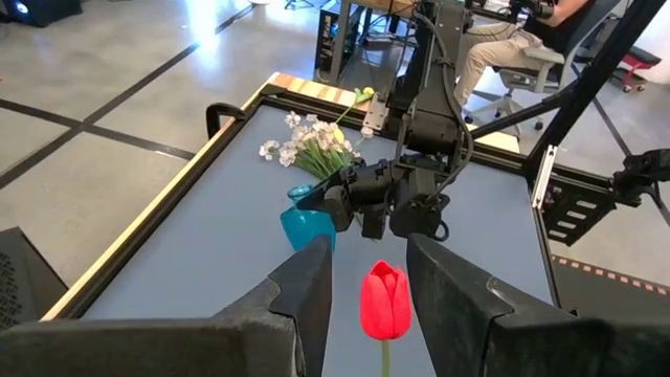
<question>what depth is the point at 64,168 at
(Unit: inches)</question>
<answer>65.8 in.</answer>
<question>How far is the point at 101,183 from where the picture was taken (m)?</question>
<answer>1.639 m.</answer>
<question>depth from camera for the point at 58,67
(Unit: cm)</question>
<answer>223.7 cm.</answer>
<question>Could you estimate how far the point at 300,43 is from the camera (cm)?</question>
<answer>304.0 cm.</answer>
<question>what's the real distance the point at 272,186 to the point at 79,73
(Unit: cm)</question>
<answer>232.4 cm.</answer>
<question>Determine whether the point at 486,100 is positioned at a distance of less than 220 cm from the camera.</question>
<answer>No.</answer>
